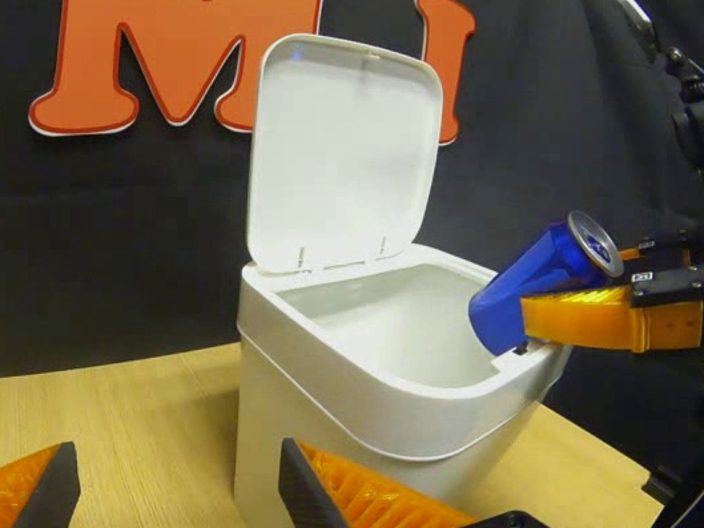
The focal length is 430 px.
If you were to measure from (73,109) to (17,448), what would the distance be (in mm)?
430

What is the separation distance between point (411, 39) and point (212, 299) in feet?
1.62

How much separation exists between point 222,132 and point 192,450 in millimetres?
413

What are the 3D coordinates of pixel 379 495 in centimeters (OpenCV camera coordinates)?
(1.5, 7.6, 11.1)

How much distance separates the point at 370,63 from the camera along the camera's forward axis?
0.26 meters

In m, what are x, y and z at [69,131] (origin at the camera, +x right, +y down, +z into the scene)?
(-0.246, -0.145, 0.309)

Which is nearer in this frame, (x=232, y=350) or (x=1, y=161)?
(x=1, y=161)

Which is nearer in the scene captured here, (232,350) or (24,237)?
(24,237)

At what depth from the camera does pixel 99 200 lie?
0.37 meters

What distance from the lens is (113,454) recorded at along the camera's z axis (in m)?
0.38

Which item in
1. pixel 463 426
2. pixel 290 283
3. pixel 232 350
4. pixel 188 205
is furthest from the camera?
pixel 232 350

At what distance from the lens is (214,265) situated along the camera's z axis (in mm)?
500

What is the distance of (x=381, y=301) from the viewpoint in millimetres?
341

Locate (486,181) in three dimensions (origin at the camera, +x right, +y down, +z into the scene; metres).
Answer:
(0.252, -0.159, 0.732)

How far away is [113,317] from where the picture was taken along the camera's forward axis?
0.44 meters

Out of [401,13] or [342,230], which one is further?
[401,13]

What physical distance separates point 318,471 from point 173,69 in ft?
1.30

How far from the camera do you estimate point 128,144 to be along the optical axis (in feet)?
1.19

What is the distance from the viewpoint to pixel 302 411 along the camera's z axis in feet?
0.73

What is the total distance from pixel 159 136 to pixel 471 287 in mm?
335

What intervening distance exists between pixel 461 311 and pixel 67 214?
380 millimetres

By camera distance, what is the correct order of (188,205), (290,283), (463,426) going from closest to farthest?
(463,426) < (290,283) < (188,205)

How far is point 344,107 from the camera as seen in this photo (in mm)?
256
